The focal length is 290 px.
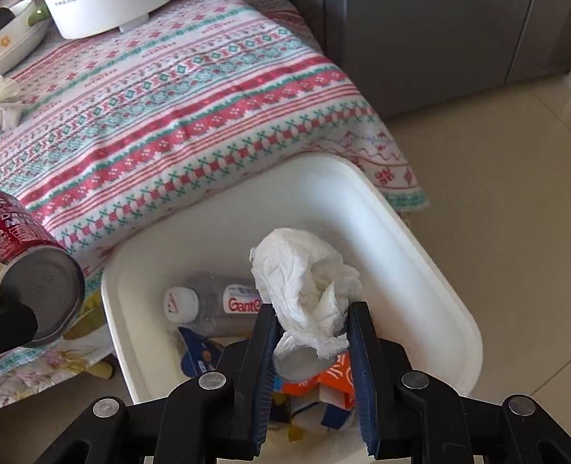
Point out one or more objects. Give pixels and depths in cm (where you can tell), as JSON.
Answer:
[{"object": "small plastic bottle", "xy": [214, 302], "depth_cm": 31.3}, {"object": "table", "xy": [199, 98], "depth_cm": 26.6}, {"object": "bin", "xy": [408, 240], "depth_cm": 23.4}, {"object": "orange wrapper", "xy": [328, 378]}, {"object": "crumpled white tissue", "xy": [309, 278], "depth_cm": 11.1}, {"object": "can", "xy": [14, 259]}]

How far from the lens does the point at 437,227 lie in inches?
19.14

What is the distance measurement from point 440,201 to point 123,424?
0.542 m

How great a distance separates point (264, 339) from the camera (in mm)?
97

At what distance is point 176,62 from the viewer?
30.5 centimetres

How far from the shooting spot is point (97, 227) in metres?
0.214

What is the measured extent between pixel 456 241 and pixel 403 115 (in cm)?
28.7

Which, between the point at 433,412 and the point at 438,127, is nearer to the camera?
the point at 433,412

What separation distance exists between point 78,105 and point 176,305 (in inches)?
9.40

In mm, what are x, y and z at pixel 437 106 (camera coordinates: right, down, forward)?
(318, -264, 619)

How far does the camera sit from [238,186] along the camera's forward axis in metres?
0.264

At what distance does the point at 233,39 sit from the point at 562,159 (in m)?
0.703

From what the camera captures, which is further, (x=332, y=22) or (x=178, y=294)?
(x=332, y=22)

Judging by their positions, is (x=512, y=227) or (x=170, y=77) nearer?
(x=170, y=77)

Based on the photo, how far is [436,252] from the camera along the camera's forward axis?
1.533ft

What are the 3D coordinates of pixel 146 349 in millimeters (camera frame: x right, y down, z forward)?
(-112, 94, 240)

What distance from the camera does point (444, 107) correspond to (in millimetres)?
616

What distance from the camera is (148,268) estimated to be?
27.7 centimetres
